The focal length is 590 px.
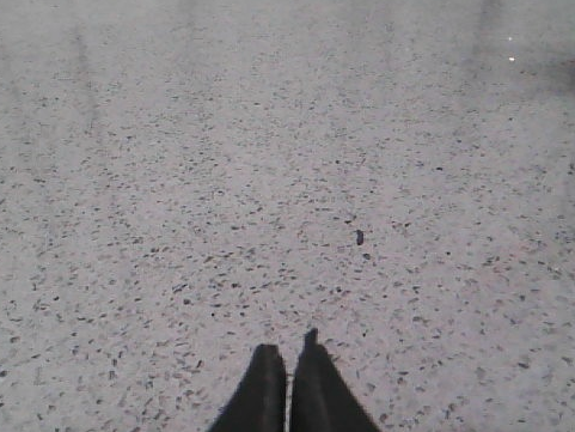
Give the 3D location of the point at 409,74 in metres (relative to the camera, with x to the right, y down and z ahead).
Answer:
(0.074, -0.086, 0.360)

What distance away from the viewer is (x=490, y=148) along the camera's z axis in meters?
0.278

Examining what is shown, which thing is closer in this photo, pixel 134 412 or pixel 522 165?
pixel 134 412

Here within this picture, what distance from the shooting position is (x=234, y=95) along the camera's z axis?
345 mm

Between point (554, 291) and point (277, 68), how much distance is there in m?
0.236

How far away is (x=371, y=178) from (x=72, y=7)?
374 mm

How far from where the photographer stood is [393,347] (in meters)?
0.179

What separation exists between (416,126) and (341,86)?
66 mm

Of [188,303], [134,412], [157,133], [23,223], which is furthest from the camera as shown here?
[157,133]

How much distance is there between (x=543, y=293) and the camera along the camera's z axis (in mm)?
196

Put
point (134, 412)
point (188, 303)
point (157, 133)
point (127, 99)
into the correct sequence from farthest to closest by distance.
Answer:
point (127, 99) > point (157, 133) > point (188, 303) > point (134, 412)

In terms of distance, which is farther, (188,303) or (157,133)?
(157,133)

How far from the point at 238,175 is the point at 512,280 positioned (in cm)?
12.6

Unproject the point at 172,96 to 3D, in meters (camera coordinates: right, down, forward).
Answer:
(-0.067, -0.070, 0.347)

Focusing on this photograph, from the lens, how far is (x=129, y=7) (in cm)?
51.0

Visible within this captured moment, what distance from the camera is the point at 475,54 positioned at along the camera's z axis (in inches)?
15.07

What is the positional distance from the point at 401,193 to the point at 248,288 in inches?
3.34

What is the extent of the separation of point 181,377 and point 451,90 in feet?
0.780

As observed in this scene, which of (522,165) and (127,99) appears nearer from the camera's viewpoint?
(522,165)

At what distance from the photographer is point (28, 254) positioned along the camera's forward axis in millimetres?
226

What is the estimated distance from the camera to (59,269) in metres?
0.217

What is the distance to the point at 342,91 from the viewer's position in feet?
1.128

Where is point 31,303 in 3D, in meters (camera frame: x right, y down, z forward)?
(-0.087, 0.030, 0.203)
